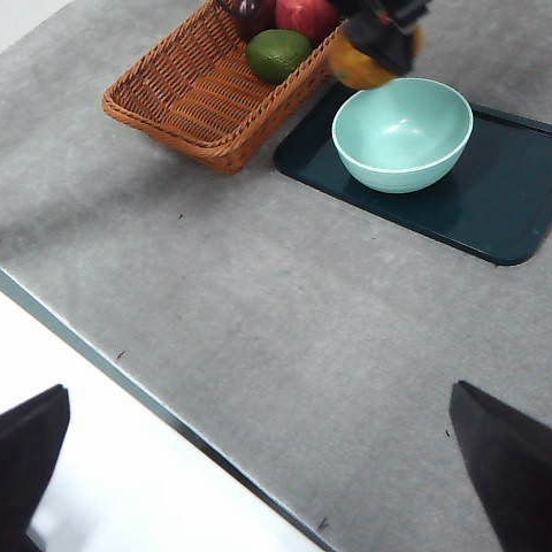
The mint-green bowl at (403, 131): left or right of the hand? From what I can see, right.
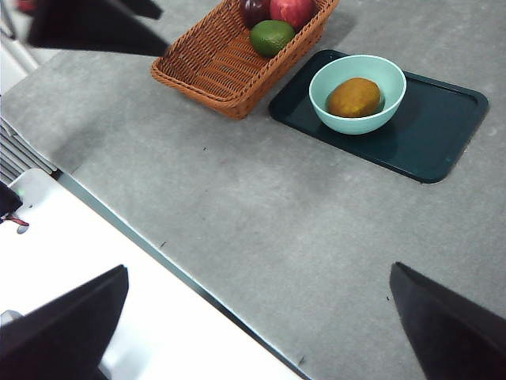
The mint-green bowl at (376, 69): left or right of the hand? From what I can see, right.
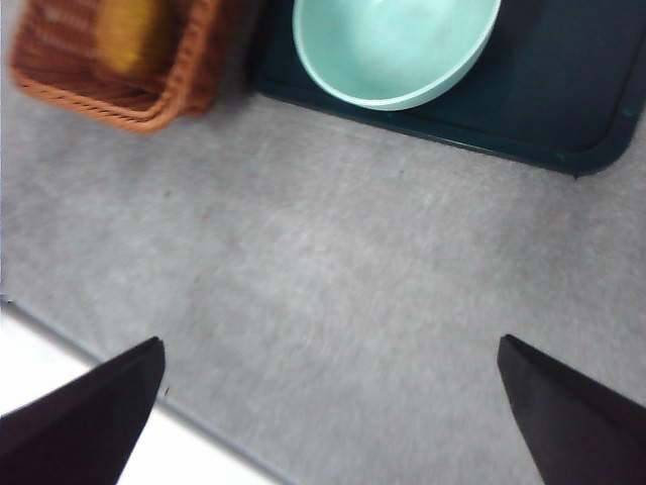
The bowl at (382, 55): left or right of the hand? From what I can see, right.
